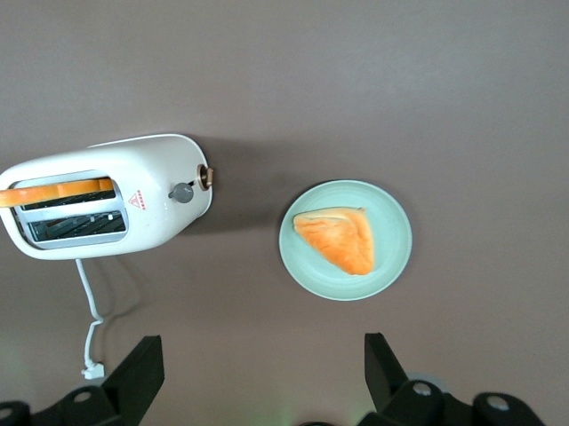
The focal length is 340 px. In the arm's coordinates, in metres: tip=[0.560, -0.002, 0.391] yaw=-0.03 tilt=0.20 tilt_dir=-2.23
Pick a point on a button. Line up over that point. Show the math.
Button: at (182, 192)
Spot straight below the gripper: (312, 176)
Error right in the image ≈ -0.144 m
Error up in the image ≈ 0.008 m (measured in the arm's xy plane; from this camera angle, the point appears below the landing spot)
Image right, in the arm's axes = (cos(yaw), sin(yaw)) = (cos(-0.03), sin(-0.03)) = (1.000, -0.030)
Image up, in the arm's axes = (-sin(yaw), cos(yaw)) = (0.030, 1.000)
Move = error right × image right + error up × image up = -0.144 × (1.000, -0.030) + 0.008 × (0.030, 1.000) = (-0.144, 0.012) m
New position = tip + move = (0.560, -0.002) + (-0.144, 0.012) = (0.416, 0.010) m
Distance to move = √((-0.144)² + 0.012²) = 0.144 m
Lined up before the move (within 0.02 m)? 0.144 ≥ 0.02, so no
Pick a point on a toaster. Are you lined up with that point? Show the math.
Toaster: at (107, 195)
Spot straight below the gripper: (312, 176)
Error right in the image ≈ -0.240 m
Error up in the image ≈ 0.004 m
Image right, in the arm's axes = (cos(yaw), sin(yaw)) = (cos(-0.03), sin(-0.03)) = (1.000, -0.030)
Image up, in the arm's axes = (-sin(yaw), cos(yaw)) = (0.030, 1.000)
Move = error right × image right + error up × image up = -0.240 × (1.000, -0.030) + 0.004 × (0.030, 1.000) = (-0.240, 0.011) m
New position = tip + move = (0.560, -0.002) + (-0.240, 0.011) = (0.320, 0.009) m
Distance to move = √((-0.240)² + 0.011²) = 0.240 m
Lined up (within 0.02 m)? 0.240 ≥ 0.02, so no
